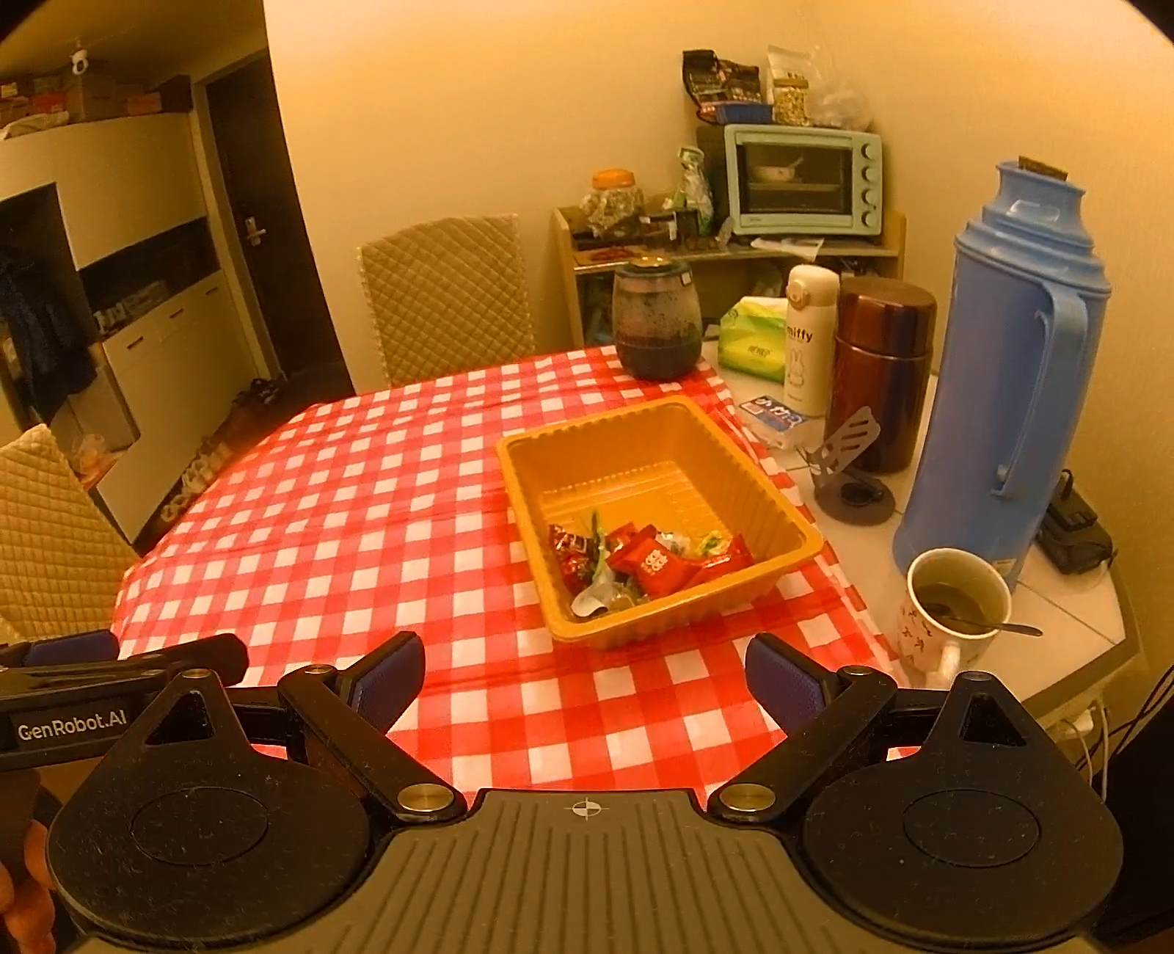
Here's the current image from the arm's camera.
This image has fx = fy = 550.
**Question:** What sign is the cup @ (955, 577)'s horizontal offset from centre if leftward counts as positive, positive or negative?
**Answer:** Negative.

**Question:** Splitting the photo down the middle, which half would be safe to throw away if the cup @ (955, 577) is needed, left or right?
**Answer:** Left.

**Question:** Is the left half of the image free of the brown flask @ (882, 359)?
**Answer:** Yes.

